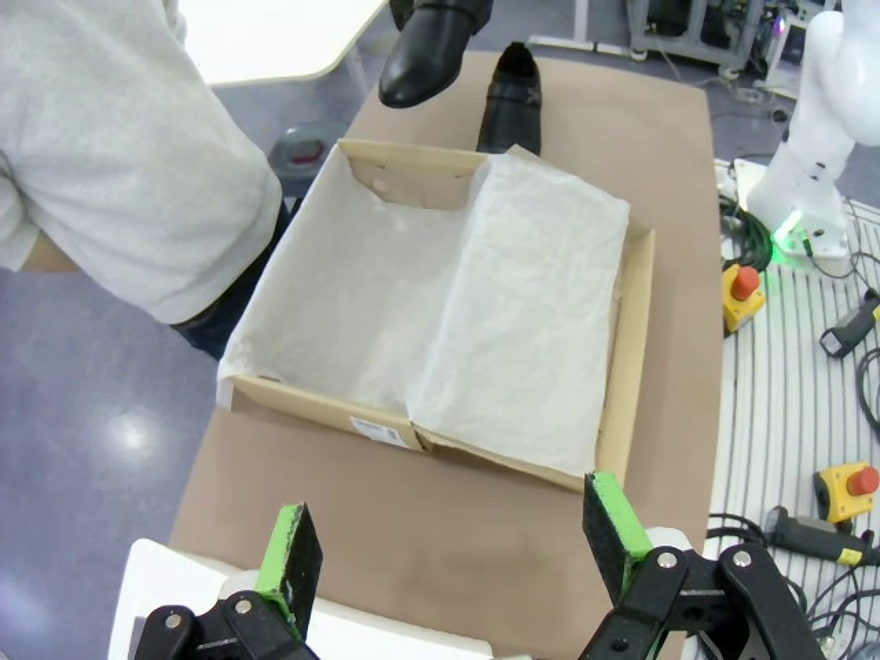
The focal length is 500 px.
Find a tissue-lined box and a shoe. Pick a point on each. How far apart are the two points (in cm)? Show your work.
Tissue-lined box: at (454, 299), depth ≈ 49.4 cm
Shoe: at (512, 117), depth ≈ 65.2 cm
Difference in the image plane ≈ 29.6 cm
Depth difference = 65.2 - 49.4 = 15.8 cm
Distance = √(difference in the image plane² + depth difference²) = √(29.6² + 15.8²) = 33.6 cm
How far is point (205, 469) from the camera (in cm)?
55.7
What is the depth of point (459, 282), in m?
0.501
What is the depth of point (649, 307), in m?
0.595
